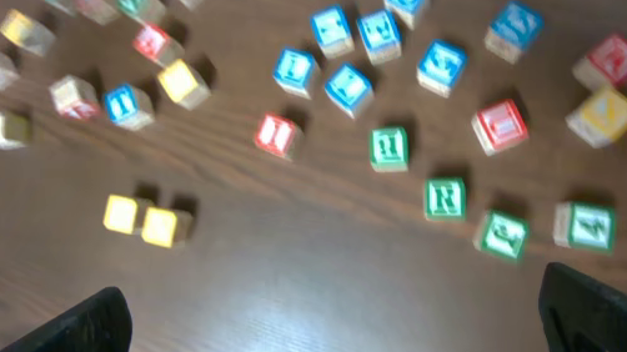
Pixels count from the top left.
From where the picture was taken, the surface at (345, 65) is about 350 millimeters away.
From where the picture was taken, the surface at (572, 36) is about 338 millimeters away.
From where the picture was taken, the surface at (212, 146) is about 407 millimeters away.
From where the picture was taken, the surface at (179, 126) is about 418 millimeters away.
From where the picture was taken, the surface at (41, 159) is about 455 millimeters away.
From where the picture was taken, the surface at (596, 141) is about 317 millimeters away.
